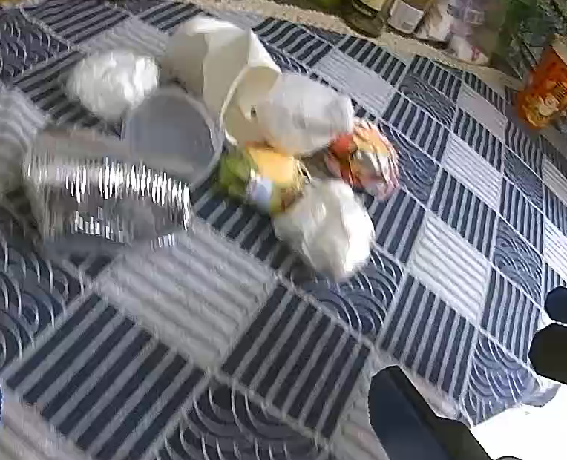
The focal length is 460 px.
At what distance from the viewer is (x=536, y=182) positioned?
0.509 m

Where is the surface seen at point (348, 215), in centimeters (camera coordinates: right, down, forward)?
(3.8, -0.8, 26.5)

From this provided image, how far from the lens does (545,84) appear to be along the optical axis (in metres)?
0.562

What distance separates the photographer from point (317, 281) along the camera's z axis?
0.281 meters

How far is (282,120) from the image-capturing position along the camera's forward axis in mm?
281

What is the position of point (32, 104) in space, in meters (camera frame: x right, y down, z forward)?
(-0.163, -0.086, 0.264)

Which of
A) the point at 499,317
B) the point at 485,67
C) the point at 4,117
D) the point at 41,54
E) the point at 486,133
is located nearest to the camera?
the point at 4,117

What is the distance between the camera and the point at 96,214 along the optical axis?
19.8 centimetres

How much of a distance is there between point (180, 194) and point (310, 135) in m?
0.106

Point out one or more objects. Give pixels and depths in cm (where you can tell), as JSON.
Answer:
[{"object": "clear plastic tub", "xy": [175, 136]}, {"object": "blue checked tablecloth", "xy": [186, 314], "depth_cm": 23.3}, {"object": "white paper cup", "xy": [223, 61], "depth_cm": 26.4}, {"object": "red paper cup", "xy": [550, 91], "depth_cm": 56.0}, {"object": "foil tray", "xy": [105, 195], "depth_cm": 19.8}]

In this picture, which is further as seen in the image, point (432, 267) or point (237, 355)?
point (432, 267)

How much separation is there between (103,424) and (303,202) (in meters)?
0.162

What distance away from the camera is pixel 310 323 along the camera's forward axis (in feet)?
0.863

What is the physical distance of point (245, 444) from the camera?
0.677 feet

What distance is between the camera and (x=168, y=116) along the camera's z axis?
0.244 metres

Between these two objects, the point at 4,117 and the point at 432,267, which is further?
the point at 432,267

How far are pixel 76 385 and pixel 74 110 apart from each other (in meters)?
0.183

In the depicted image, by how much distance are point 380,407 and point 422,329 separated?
0.205 metres
